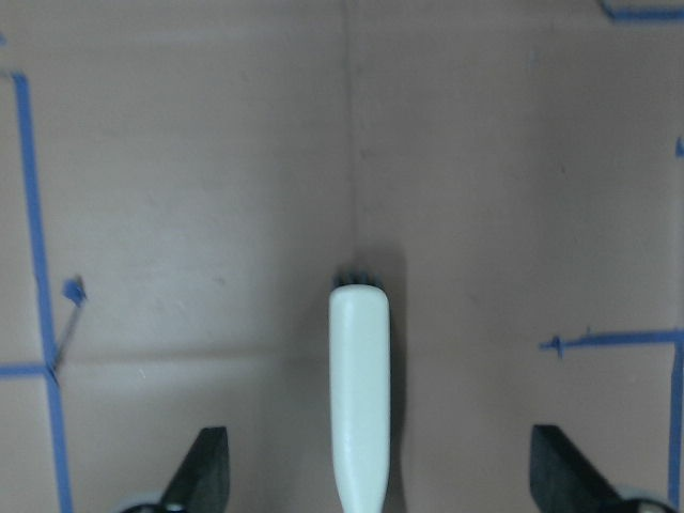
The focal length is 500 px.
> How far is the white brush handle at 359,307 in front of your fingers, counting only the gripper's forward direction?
18.1 centimeters or so.
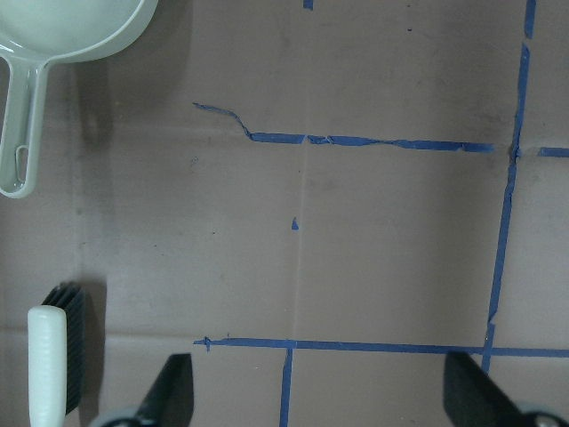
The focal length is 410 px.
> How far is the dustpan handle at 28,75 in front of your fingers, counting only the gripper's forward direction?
23.4 centimeters or so.
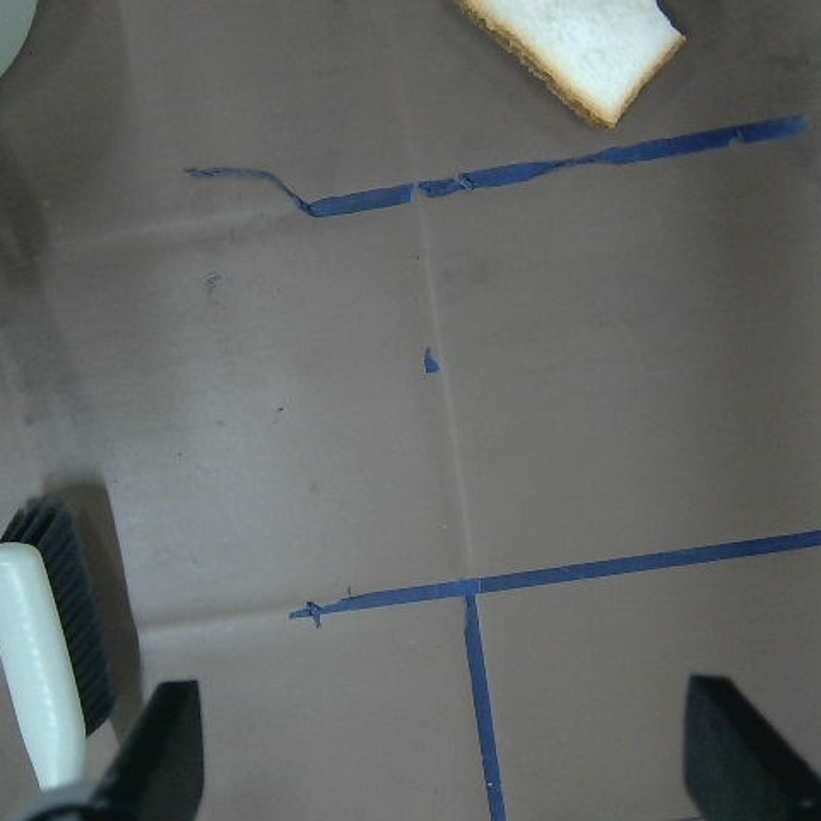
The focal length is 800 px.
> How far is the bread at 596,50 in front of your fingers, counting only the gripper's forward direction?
26.9 centimeters or so.
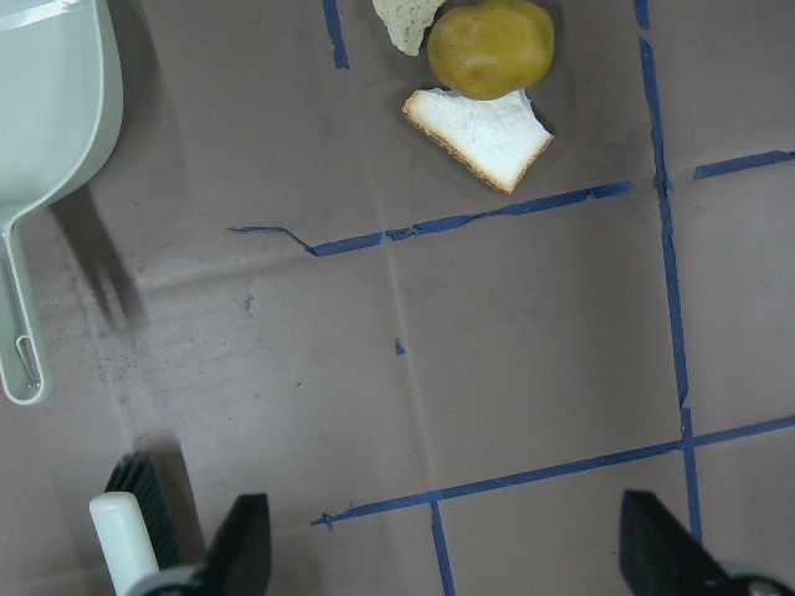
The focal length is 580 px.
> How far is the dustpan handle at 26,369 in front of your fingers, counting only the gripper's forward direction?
24.9 centimeters or so.
